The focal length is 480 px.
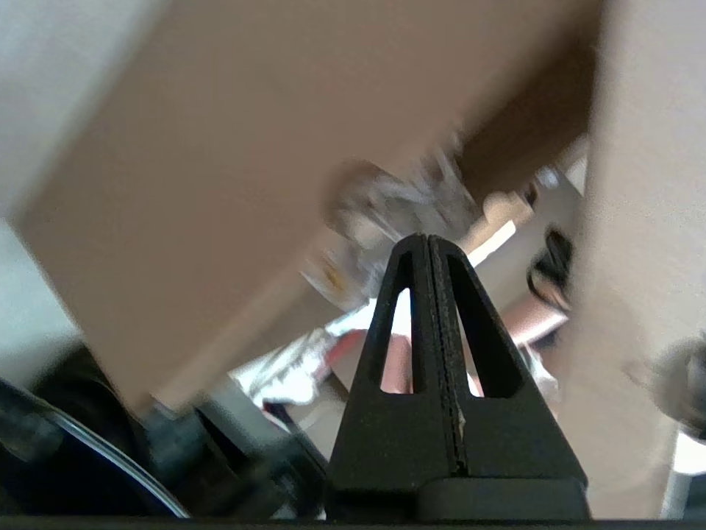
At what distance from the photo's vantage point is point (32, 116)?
195 millimetres

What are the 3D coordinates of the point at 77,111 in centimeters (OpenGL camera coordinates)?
(-11.3, 6.3, -20.6)

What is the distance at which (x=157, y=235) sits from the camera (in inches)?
7.86

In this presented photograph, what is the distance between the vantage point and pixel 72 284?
225 mm

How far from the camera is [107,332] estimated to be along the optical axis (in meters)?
0.22

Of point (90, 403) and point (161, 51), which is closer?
point (161, 51)

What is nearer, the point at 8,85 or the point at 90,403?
the point at 8,85

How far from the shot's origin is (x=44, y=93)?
190 millimetres

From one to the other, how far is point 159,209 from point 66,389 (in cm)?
26.1

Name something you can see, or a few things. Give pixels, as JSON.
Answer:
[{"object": "shoes", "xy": [399, 199]}]

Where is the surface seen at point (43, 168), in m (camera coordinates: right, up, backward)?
(-0.136, 0.042, -0.220)

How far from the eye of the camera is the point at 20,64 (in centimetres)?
17.5

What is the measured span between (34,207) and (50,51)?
8.2 cm

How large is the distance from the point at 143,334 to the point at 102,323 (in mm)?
24

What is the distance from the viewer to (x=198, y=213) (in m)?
0.19

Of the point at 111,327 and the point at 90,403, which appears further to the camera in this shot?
the point at 90,403

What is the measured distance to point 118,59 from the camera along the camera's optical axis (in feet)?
0.64
